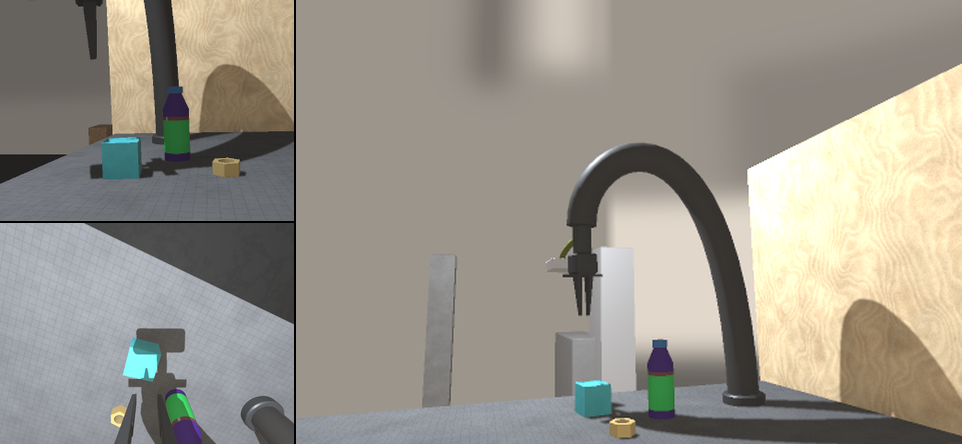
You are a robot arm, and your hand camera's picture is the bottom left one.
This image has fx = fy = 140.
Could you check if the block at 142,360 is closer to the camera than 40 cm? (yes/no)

yes

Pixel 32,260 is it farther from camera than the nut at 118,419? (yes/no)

no

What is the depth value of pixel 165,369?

about 31.8 cm

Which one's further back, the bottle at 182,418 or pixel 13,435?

pixel 13,435

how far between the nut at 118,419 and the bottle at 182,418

about 16.7 cm

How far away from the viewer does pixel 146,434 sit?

about 36.5 cm

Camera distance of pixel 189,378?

about 32.5 cm

